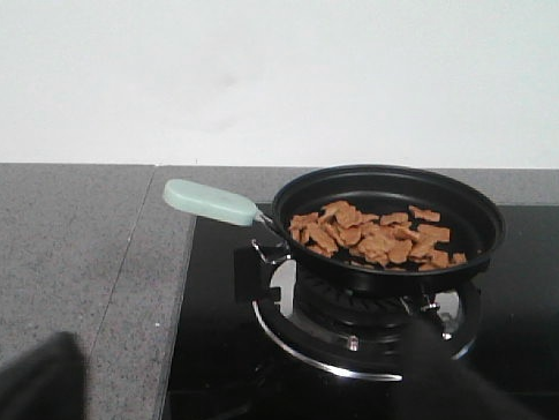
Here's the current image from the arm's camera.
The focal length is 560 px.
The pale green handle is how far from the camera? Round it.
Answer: 37 cm
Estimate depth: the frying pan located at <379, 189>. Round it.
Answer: 49 cm
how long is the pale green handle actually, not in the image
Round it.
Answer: 7 cm
